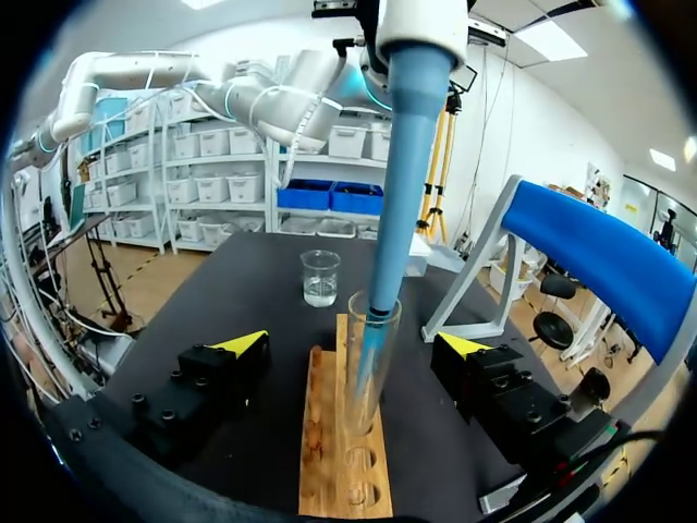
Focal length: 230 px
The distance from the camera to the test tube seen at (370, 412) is 0.11m.
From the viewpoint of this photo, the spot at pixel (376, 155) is 1.59m away.
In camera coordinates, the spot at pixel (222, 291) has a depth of 0.39m.
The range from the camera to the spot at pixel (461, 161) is 2.13m.
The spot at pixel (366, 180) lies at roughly 2.22m from the camera.
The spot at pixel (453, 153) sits 2.09m from the camera.
